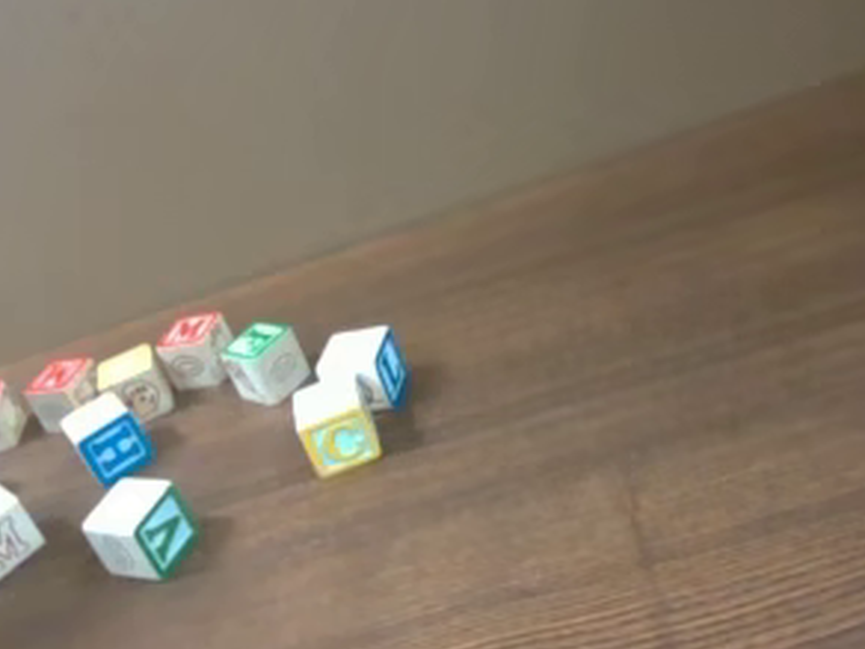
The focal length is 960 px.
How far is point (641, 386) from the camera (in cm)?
41.2
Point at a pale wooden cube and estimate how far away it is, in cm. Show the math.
Location: (268, 363)
Endpoints: (249, 329), (284, 398)
Apparent size = sqrt((284 - 249)^2 + (398 - 329)^2) = 77 px
Real size: about 4.0 cm
Distance = focal length * real size / apparent size = 960 * 4.0 / 77 = 49.9 cm
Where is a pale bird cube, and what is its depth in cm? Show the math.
Location: (359, 357)
Endpoints: (318, 368), (407, 368)
Apparent size = 407 - 318 = 89 px
Real size: about 4.2 cm
Distance = focal length * real size / apparent size = 960 * 4.2 / 89 = 45.3 cm
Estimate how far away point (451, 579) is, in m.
0.349
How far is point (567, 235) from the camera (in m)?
0.554
